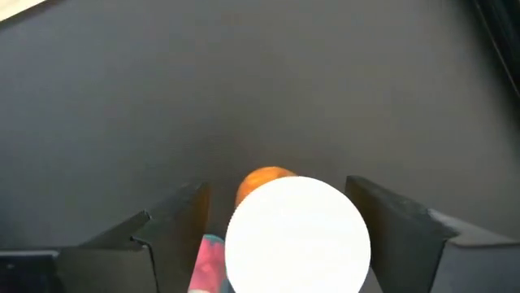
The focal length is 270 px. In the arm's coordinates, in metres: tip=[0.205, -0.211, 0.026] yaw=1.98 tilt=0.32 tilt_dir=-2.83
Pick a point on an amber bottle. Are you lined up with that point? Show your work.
Amber bottle: at (297, 234)
Where the gripper would land: (283, 190)
Error right in the picture ≈ 0.001 m
Error up in the picture ≈ -0.008 m
Picture right, in the arm's axes = (cos(yaw), sin(yaw)) = (cos(1.98), sin(1.98)) = (-0.398, 0.917)
Picture up, in the arm's axes = (-sin(yaw), cos(yaw)) = (-0.917, -0.398)
Move = error right × picture right + error up × picture up = 0.001 × (-0.398, 0.917) + (-0.008) × (-0.917, -0.398) = (0.007, 0.004) m
Goal = tip + move = (0.205, -0.211) + (0.007, 0.004) = (0.212, -0.207) m
Length of the move = √(0.007² + 0.004²) = 0.008 m
Lined up (within 0.02 m)? 0.008 < 0.02, so yes
